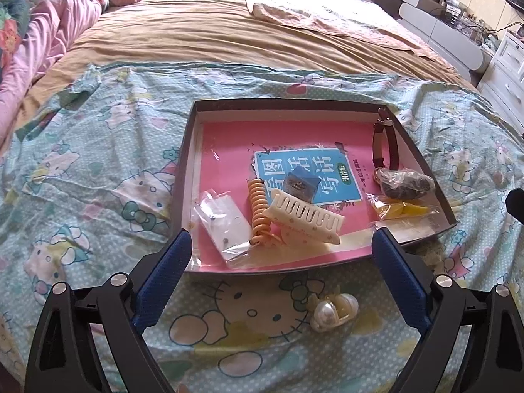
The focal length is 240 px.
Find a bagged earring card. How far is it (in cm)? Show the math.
Location: (223, 226)
Opposite edges: (207, 233), (241, 212)
Apparent size = √((241 - 207)² + (233 - 212)²) = 40 px
Physical size ≈ 3.9 cm
Distance = focal length × physical size / apparent size = 240 × 3.9 / 40 = 23.4 cm
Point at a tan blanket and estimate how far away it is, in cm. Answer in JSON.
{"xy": [241, 30], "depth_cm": 59.6}
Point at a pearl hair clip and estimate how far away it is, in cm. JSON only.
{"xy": [332, 310], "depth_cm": 15.6}
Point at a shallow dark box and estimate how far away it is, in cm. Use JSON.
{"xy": [183, 169], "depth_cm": 23.6}
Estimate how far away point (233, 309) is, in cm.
17.6
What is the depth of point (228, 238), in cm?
21.0
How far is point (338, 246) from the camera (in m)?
0.229
